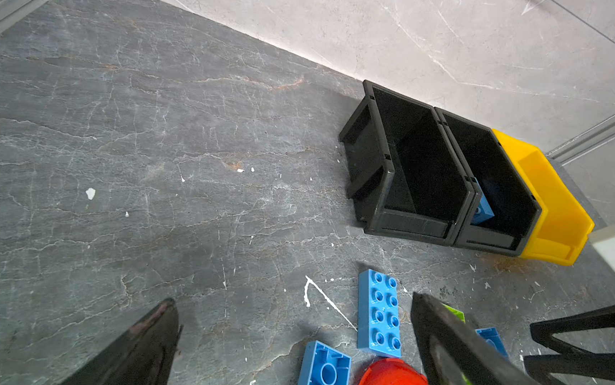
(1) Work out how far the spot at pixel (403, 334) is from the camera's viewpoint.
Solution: The camera is separated from the spot at pixel (403, 334) by 25.5 centimeters.
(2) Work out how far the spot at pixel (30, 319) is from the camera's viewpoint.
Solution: The camera is separated from the spot at pixel (30, 319) by 15.3 centimeters.
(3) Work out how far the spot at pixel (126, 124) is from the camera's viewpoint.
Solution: The camera is separated from the spot at pixel (126, 124) by 23.9 centimeters.
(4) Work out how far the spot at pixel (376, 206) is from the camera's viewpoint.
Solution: The camera is separated from the spot at pixel (376, 206) by 24.9 centimeters.
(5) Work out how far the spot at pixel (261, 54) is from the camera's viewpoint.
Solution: The camera is separated from the spot at pixel (261, 54) by 38.9 centimeters.
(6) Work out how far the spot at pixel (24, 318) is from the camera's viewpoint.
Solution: The camera is separated from the spot at pixel (24, 318) by 15.2 centimeters.
